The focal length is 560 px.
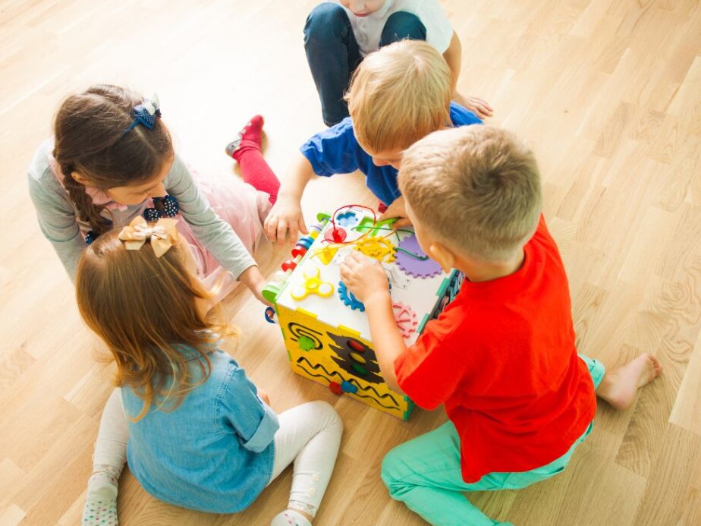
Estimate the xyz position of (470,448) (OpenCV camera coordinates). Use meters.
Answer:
(0.19, 0.29, 0.88)

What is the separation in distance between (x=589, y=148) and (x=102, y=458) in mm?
1391

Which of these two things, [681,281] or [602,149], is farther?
[602,149]

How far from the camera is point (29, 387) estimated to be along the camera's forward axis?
1.21 m

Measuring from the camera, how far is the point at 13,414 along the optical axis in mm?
1172

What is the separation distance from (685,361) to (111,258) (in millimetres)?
1110

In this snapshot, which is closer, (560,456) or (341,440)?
(560,456)

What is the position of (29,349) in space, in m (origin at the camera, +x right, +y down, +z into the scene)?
(-0.73, 0.20, 1.27)

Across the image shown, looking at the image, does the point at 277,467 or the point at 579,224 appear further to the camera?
the point at 579,224

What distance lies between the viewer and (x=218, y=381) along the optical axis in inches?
33.9

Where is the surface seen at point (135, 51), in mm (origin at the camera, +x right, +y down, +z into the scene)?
(-738, -723, 1919)

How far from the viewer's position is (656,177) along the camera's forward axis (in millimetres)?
1445

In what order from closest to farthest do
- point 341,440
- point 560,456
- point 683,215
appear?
point 560,456 < point 341,440 < point 683,215

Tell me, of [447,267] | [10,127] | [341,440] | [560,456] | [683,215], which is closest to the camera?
[447,267]

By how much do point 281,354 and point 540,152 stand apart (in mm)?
882

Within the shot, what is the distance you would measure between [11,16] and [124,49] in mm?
546

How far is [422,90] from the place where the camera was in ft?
2.93

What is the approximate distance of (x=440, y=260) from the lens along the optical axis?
722 millimetres

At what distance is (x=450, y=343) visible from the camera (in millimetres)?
741

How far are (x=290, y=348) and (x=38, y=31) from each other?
1697 mm

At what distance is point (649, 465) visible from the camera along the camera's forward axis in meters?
1.04

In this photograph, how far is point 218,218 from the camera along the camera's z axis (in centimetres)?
122

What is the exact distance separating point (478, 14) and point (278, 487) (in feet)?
5.30
